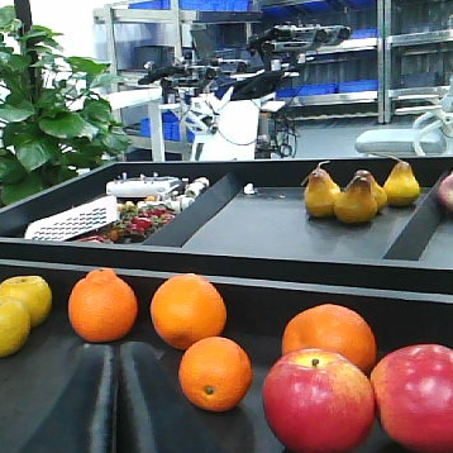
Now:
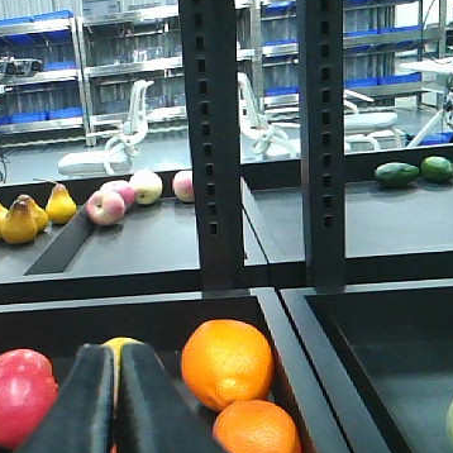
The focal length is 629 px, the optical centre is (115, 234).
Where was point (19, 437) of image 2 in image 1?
[438, 443]
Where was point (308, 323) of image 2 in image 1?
out of view
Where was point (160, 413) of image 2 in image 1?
on the gripper
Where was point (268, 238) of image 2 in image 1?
out of view
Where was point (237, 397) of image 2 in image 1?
out of view
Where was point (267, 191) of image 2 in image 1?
out of view
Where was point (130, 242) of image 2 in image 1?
out of view
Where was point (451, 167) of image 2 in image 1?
out of view
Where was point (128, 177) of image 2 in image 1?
out of view
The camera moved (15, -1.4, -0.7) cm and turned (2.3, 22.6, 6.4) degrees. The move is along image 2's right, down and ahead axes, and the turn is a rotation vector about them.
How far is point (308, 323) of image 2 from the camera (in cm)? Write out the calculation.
Same point in image 1: out of view, so can't triangulate
Depth by eye: about 66.7 cm
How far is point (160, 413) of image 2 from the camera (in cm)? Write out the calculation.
Same point in image 1: it moves with the camera, so can't triangulate
Depth by eye: about 9.0 cm
